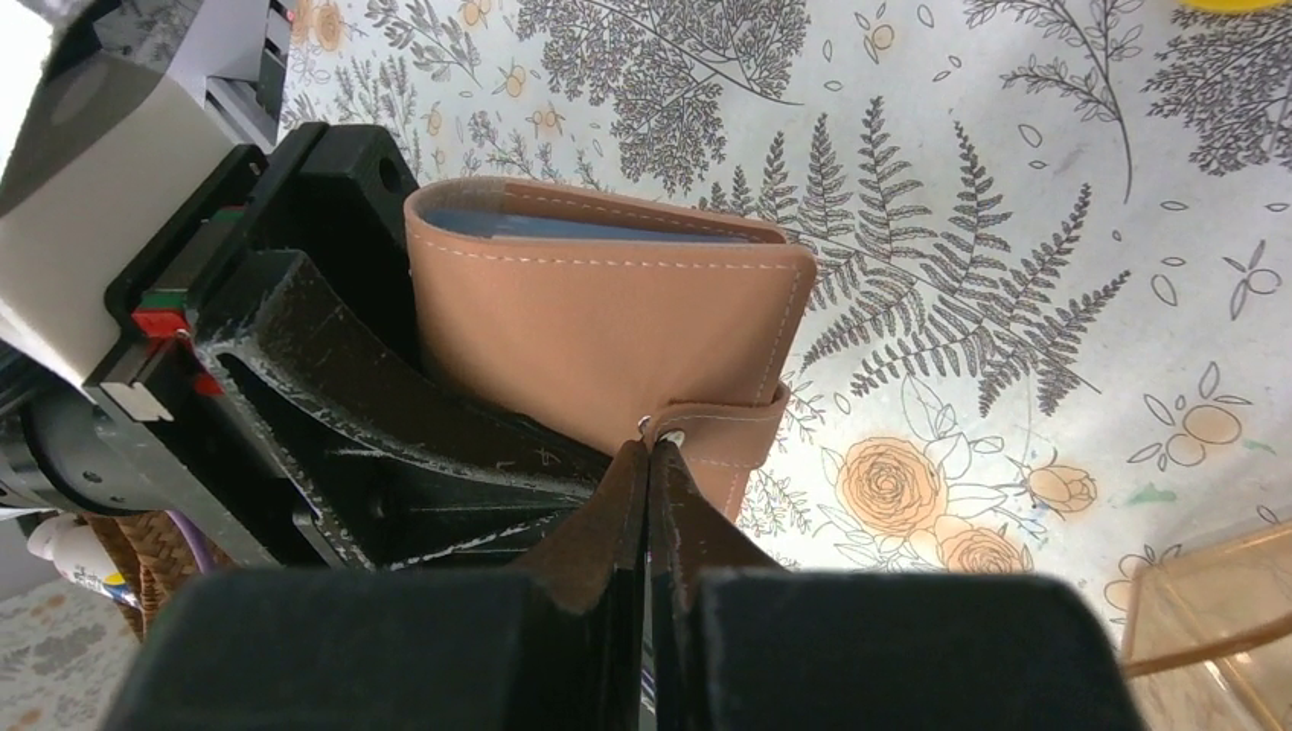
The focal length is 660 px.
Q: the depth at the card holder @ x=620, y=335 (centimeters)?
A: 12.4 centimeters
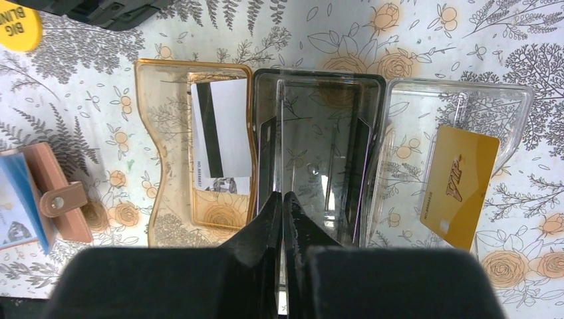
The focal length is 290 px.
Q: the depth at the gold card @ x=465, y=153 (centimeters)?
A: 20.3 centimeters
